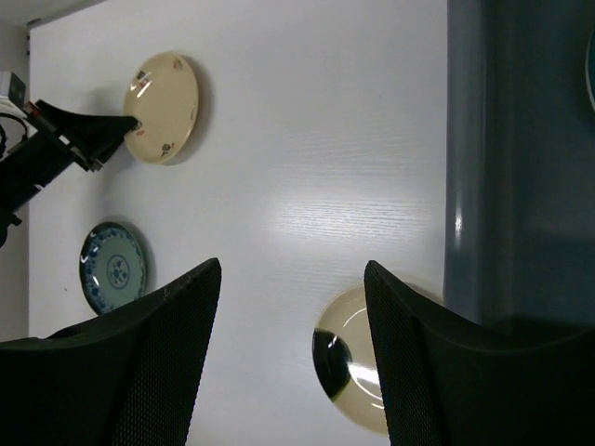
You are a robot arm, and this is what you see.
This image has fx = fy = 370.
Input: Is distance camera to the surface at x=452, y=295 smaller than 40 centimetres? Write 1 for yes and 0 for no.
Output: 1
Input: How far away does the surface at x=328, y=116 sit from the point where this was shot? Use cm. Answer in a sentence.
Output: In this image, the depth of the surface at x=328, y=116 is roughly 39.3 centimetres.
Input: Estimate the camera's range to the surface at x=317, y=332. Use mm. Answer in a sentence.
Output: Along the camera's viewing axis, the surface at x=317, y=332 is 396 millimetres out.
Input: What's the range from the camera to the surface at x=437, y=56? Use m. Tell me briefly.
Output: The surface at x=437, y=56 sits 0.341 metres from the camera.
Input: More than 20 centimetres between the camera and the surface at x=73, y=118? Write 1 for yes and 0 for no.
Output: 1
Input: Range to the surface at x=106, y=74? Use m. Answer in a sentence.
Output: Measured from the camera, the surface at x=106, y=74 is 0.564 metres away.
